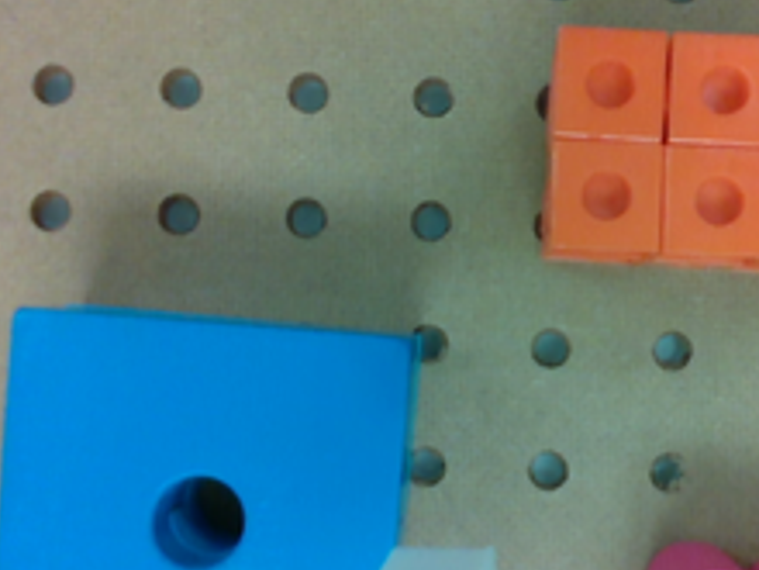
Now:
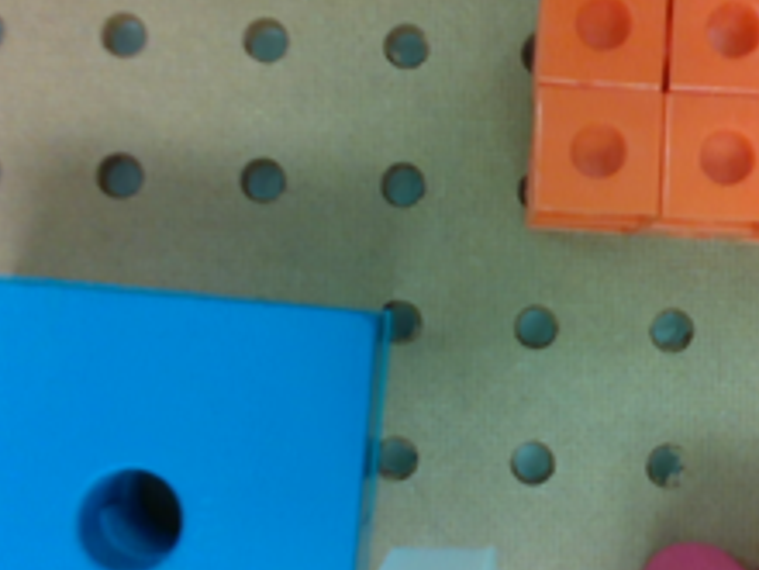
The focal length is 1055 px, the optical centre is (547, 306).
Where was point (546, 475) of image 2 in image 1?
[560, 481]
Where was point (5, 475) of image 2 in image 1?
[86, 482]
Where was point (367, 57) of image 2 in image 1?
[398, 106]
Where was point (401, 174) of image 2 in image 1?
[429, 211]
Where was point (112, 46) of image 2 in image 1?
[170, 98]
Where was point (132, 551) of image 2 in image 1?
[199, 549]
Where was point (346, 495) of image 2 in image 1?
[386, 499]
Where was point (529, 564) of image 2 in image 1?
[545, 561]
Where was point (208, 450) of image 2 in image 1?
[265, 460]
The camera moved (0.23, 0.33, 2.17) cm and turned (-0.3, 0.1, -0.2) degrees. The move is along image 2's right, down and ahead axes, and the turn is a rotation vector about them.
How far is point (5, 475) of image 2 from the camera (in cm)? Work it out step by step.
In image 1: (86, 482)
Lens distortion: small
With the camera's turn undone = (86, 482) rotated by (0.3, -0.1, 0.2) degrees = (84, 475)
Parallax in x = 84 - 5 = 79 px
Pixels from centre = 84 - 547 = -463 px
Depth = (focal length · move right - pixels from centre · move ahead) / parallax = (1055 · 0.23 - (-463) · 2.17) / 79 = (242.65 - (-1004.71)) / 79 = 1247.36 / 79 = 15.8 cm
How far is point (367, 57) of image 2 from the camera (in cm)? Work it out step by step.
In image 1: (398, 106)
Lens distortion: small
With the camera's turn undone = (398, 106) rotated by (0.3, -0.1, 0.2) degrees = (397, 100)
Parallax in y = 100 - 57 = 43 px
Pixels from centre = 100 - 306 = -206 px
Depth = (focal length · move down - pixels from centre · move ahead) / parallax = (1055 · 0.33 - (-206) · 2.17) / 43 = (348.15 - (-447.02)) / 43 = 795.17 / 43 = 18.5 cm
